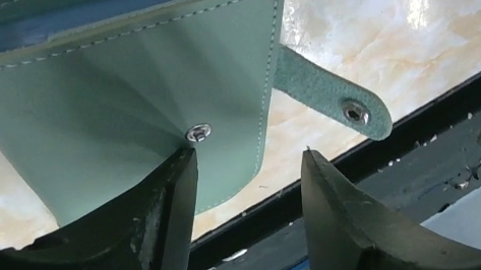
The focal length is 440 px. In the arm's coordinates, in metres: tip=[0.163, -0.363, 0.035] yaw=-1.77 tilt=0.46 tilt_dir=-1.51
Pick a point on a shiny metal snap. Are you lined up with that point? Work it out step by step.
Shiny metal snap: at (200, 130)
Going straight down, the gripper lands at: (236, 146)
Gap right in the picture ≈ -0.012 m
Gap up in the picture ≈ 0.016 m
Picture right, in the arm's axes = (cos(yaw), sin(yaw)) = (cos(-1.77), sin(-1.77)) = (-0.198, -0.980)
Picture up, in the arm's axes = (-sin(yaw), cos(yaw)) = (0.980, -0.198)
Move = gap right × picture right + gap up × picture up = -0.012 × (-0.198, -0.980) + 0.016 × (0.980, -0.198) = (0.018, 0.009) m
New position = tip + move = (0.163, -0.363) + (0.018, 0.009) = (0.181, -0.354) m
Length of the move = √(0.018² + 0.009²) = 0.02012 m
Lined up (within 0.02 m)? 0.02012 ≥ 0.02, so no
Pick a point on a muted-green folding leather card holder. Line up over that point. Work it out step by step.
Muted-green folding leather card holder: at (89, 99)
Going straight down, the gripper lands at: (236, 146)
Gap right in the picture ≈ -0.041 m
Gap up in the picture ≈ 0.043 m
Picture right, in the arm's axes = (cos(yaw), sin(yaw)) = (cos(-1.77), sin(-1.77)) = (-0.198, -0.980)
Picture up, in the arm's axes = (-sin(yaw), cos(yaw)) = (0.980, -0.198)
Move = gap right × picture right + gap up × picture up = -0.041 × (-0.198, -0.980) + 0.043 × (0.980, -0.198) = (0.050, 0.032) m
New position = tip + move = (0.163, -0.363) + (0.050, 0.032) = (0.213, -0.331) m
Length of the move = √(0.050² + 0.032²) = 0.059 m
Lined up to begin with (within 0.02 m)? 0.059 ≥ 0.02, so no
